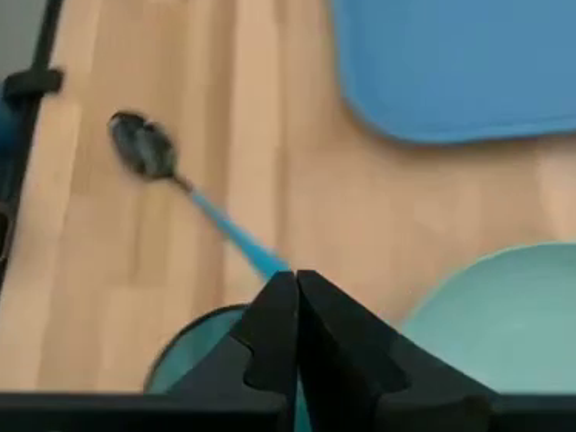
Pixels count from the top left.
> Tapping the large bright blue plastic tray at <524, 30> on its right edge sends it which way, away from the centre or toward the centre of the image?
Toward the centre.
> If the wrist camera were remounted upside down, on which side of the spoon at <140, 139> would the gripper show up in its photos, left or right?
Left.
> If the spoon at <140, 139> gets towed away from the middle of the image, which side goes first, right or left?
Left.
